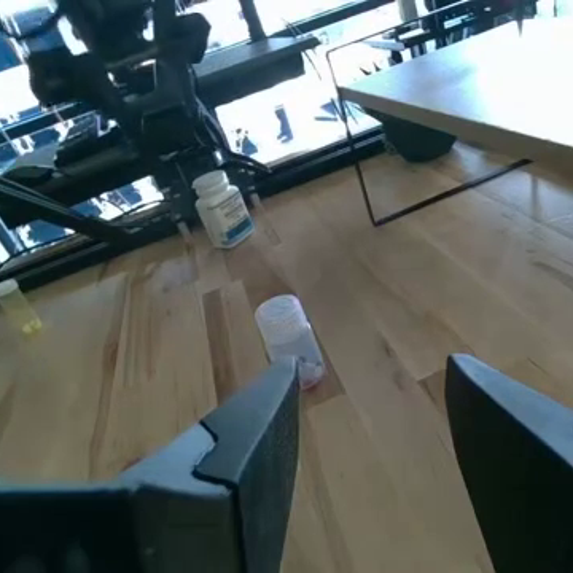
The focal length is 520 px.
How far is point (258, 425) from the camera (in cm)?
7.2
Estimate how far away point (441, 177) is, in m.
0.611
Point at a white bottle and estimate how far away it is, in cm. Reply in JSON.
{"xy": [220, 206], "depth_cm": 58.9}
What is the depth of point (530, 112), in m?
0.262
